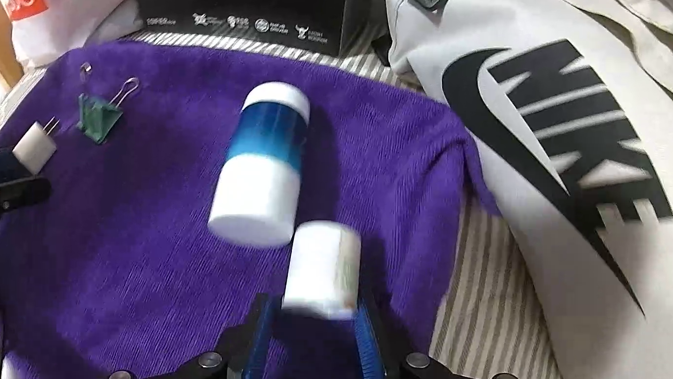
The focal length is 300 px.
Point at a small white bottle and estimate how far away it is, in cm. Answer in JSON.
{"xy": [322, 270], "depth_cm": 10.8}
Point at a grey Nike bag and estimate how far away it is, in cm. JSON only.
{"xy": [553, 113], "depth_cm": 8.5}
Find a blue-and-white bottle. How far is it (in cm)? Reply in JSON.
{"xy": [266, 166], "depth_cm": 11.8}
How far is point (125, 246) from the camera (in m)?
0.14
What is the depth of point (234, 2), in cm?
18.4
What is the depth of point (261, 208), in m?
0.11
